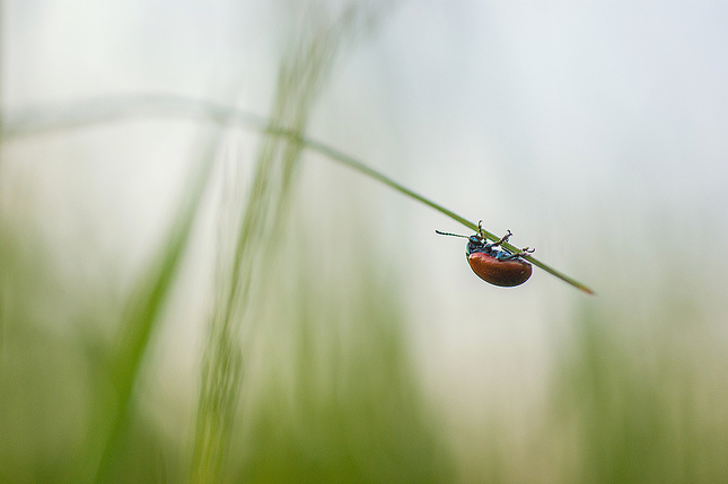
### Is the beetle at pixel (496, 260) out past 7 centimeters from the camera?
Yes

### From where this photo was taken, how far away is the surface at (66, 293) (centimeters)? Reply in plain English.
The depth of the surface at (66, 293) is 12.5 centimeters.

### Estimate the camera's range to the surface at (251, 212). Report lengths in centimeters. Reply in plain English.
Along the camera's viewing axis, the surface at (251, 212) is 7.2 centimeters out.

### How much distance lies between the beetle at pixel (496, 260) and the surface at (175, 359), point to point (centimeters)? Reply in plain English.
From the beetle at pixel (496, 260) to the surface at (175, 359) it is 6.4 centimeters.

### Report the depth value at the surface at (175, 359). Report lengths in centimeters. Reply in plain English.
The depth of the surface at (175, 359) is 12.6 centimeters.

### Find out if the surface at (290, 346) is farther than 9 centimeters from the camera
Yes

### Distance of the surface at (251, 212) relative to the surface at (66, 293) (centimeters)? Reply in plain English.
The 3D distance between the surface at (66, 293) and the surface at (251, 212) comes to 6.8 centimeters.

